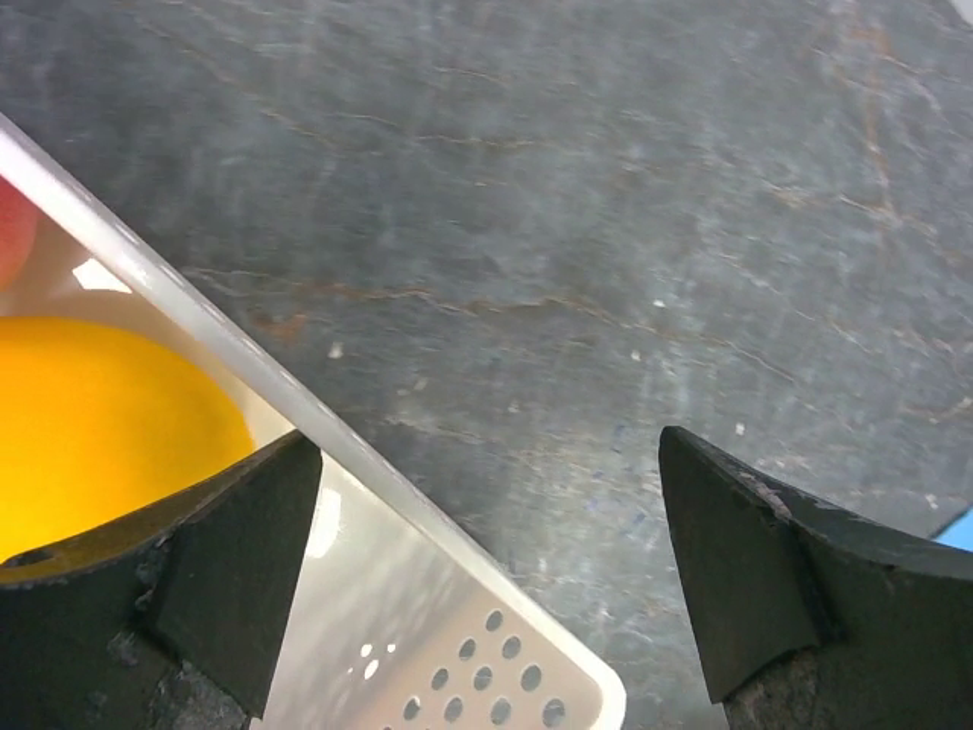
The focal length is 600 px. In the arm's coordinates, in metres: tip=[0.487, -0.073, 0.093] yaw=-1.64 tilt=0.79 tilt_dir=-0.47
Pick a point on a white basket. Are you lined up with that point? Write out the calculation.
White basket: pixel (414, 634)
Going straight down, the gripper lands at: (413, 384)
Error right in the picture ≈ -0.003 m
Error up in the picture ≈ -0.101 m
Picture right, in the arm's axes = (cos(yaw), sin(yaw)) = (cos(-1.64), sin(-1.64)) = (-0.069, -0.998)
Picture up, in the arm's axes = (-sin(yaw), cos(yaw)) = (0.998, -0.069)
Move = error right × picture right + error up × picture up = -0.003 × (-0.069, -0.998) + (-0.101) × (0.998, -0.069) = (-0.101, 0.010) m
New position = tip + move = (0.487, -0.073) + (-0.101, 0.010) = (0.386, -0.063) m
Length of the move = √((-0.101)² + 0.010²) = 0.101 m
Lined up (within 0.02 m)? 0.101 ≥ 0.02, so no
